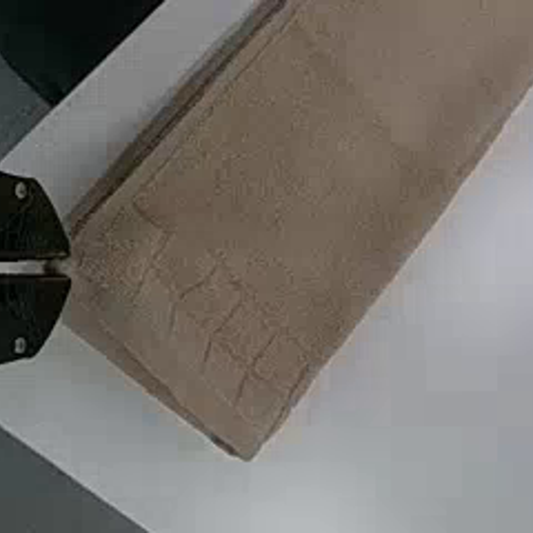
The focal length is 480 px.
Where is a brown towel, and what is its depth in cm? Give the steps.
Position in the image: (252, 223)
Endpoints: (206, 69), (423, 236)
Span in pixels = √((423 - 206)² + (236 - 69)²) = 274 px
Real span ≈ 16.6 cm
Depth = focal length · real span / span in pixels = 480 · 16.6 / 274 = 29.1 cm
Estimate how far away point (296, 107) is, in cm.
27.6
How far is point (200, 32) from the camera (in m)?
0.270
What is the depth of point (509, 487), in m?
0.348
